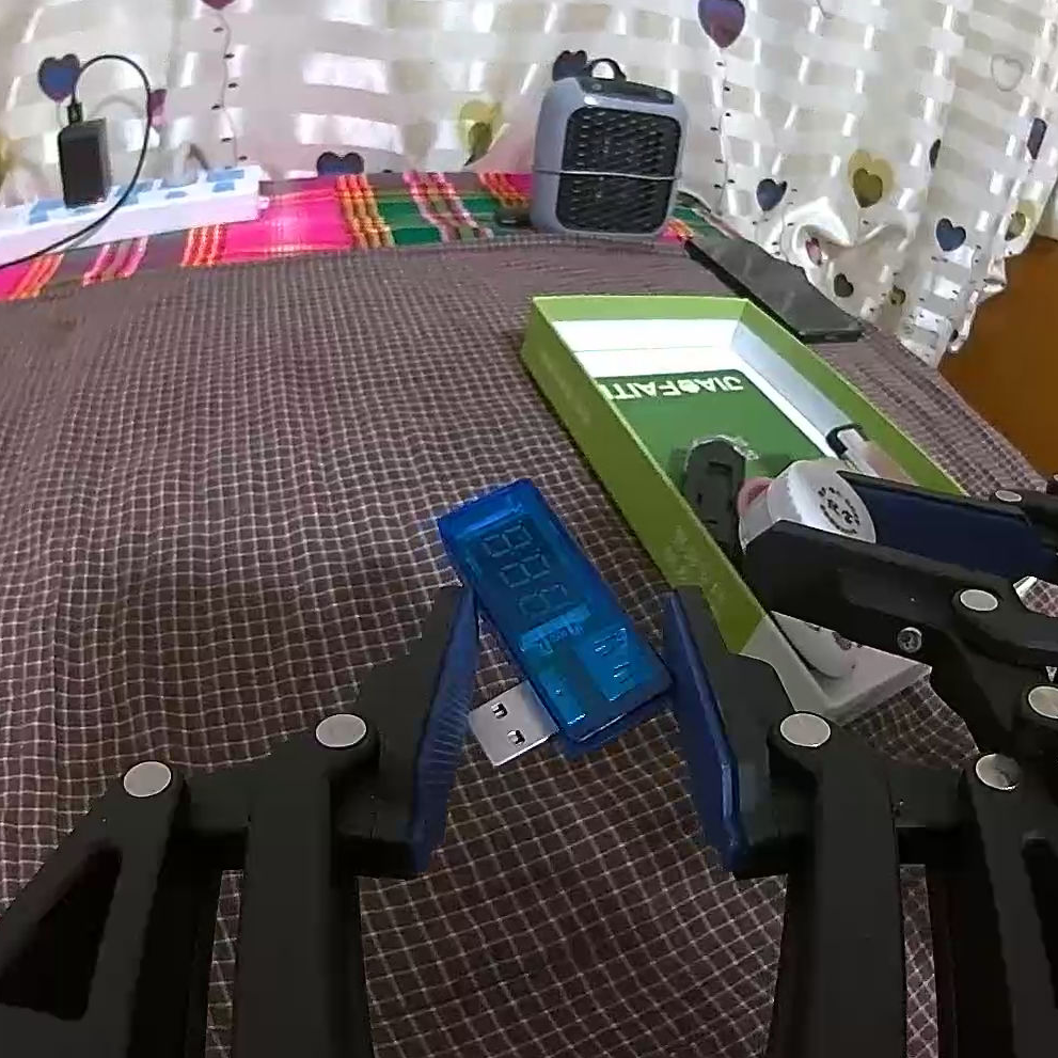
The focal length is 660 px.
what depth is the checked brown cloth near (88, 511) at about 21.5cm
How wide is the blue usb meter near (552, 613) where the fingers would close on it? about 2.1cm
